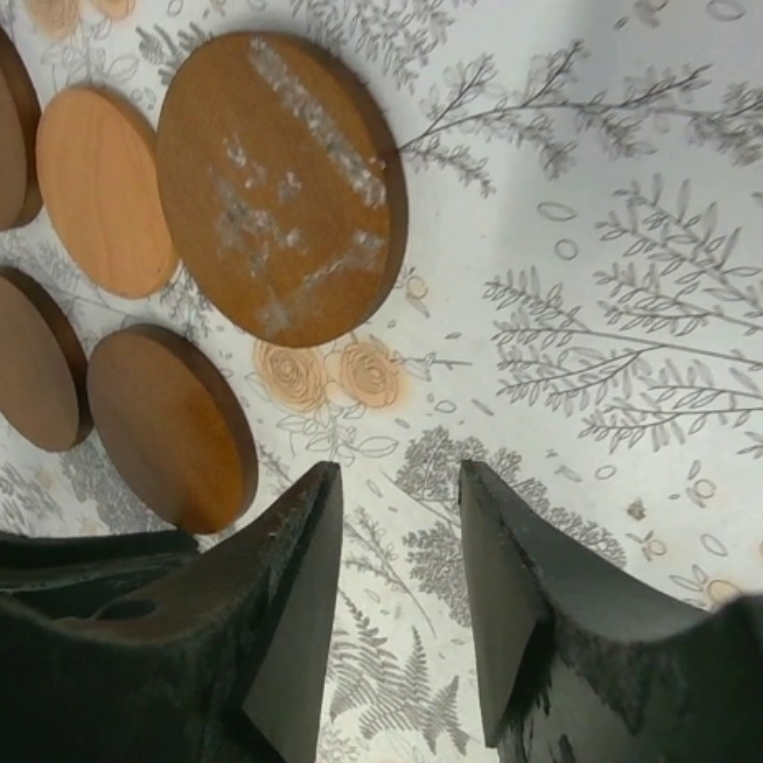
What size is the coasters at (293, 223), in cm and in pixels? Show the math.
Physical size ≈ 10.6 cm
Edge pixels: (238, 31), (327, 342)
Size in the image = sqrt((327 - 238)^2 + (342 - 31)^2) = 323 px
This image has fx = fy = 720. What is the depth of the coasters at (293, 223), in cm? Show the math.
Depth = focal length * physical size / size in the image = 720 * 10.6 / 323 = 23.6 cm
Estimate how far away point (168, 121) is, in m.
0.261
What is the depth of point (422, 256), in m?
0.235
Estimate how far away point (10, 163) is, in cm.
32.7
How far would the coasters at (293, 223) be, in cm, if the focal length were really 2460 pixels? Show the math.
Depth = focal length * physical size / size in the image = 2460 * 10.6 / 323 = 80.7 cm
